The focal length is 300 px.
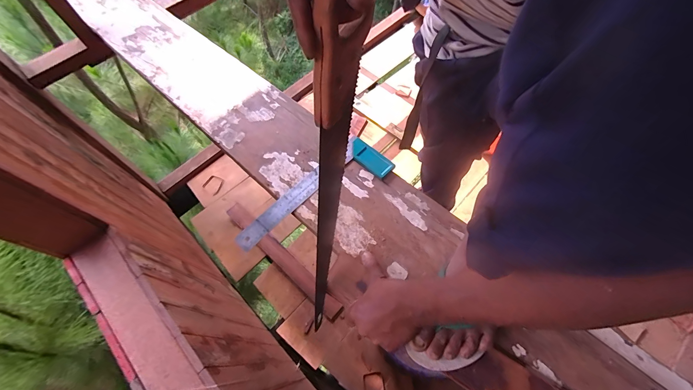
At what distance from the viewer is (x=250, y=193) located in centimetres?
129.3

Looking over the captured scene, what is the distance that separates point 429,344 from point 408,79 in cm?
138.5

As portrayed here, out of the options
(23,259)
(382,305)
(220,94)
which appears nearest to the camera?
(382,305)

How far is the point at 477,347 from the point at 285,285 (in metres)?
0.839

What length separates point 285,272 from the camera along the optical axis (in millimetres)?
1164

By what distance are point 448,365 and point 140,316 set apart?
48.0 cm

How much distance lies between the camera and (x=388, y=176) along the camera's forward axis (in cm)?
56.6

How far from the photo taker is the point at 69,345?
978mm

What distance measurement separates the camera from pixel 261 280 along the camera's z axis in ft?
3.767

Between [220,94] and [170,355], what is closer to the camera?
[170,355]

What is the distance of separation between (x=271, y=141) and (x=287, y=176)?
9.7 centimetres

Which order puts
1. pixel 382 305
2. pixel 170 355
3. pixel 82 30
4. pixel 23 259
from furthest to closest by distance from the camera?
1. pixel 23 259
2. pixel 82 30
3. pixel 170 355
4. pixel 382 305

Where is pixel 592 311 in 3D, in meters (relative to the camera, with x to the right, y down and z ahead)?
(0.203, 0.096, 0.249)

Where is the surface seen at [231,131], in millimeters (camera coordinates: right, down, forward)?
(-244, -134, 640)

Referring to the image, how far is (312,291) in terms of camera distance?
1129 mm

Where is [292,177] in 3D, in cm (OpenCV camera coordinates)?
(-10.4, -3.3, 57.9)

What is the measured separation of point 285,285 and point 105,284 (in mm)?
657

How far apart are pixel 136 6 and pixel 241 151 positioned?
640 mm

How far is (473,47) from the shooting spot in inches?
14.60

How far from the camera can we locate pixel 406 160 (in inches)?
52.79

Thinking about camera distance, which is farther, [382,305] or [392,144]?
[392,144]

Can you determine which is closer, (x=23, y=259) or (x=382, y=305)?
(x=382, y=305)

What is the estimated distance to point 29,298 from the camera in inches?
39.99
